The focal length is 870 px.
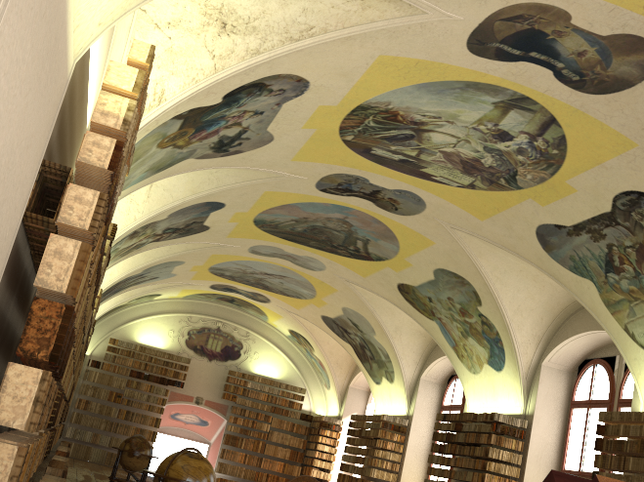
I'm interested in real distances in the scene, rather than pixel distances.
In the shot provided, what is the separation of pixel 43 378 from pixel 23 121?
2.44 m

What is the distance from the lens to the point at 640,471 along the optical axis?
1509 centimetres

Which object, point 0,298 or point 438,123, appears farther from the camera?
point 438,123

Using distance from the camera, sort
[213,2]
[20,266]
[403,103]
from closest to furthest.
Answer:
[20,266], [213,2], [403,103]

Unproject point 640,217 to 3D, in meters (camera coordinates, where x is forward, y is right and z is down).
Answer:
(14.53, 5.34, -0.40)

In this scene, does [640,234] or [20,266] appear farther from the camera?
[640,234]

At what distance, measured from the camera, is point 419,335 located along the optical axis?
27.9 metres

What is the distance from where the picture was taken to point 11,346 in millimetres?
10181

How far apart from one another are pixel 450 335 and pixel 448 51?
13243 mm

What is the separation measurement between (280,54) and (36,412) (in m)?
6.19

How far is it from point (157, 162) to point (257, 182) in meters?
4.45

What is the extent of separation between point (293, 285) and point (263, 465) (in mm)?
9809

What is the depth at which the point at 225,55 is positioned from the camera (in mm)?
11378

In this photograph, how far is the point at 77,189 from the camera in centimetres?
738

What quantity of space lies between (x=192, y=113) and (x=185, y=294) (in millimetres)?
23831

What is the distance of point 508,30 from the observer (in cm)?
1124

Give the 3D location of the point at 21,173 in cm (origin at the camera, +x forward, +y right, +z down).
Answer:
(610, -212, -48)

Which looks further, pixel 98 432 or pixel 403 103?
pixel 98 432

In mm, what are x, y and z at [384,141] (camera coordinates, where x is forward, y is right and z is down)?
(15816, 1144, -1817)

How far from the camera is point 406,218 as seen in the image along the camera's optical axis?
19744 millimetres

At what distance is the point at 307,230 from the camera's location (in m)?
23.0

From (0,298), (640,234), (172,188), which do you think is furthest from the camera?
(172,188)

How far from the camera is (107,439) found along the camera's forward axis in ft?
113
